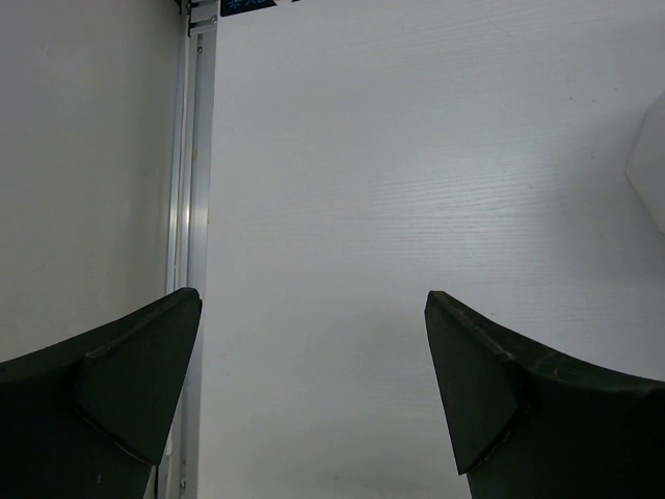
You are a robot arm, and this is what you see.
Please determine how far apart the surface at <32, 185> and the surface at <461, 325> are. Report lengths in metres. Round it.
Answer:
~0.39 m
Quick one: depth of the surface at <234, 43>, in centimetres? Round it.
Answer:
~49 cm
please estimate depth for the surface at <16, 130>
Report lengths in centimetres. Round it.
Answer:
~34 cm
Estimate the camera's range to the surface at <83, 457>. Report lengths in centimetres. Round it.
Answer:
~8 cm
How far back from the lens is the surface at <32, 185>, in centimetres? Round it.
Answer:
~36 cm
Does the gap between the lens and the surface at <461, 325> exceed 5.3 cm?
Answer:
Yes
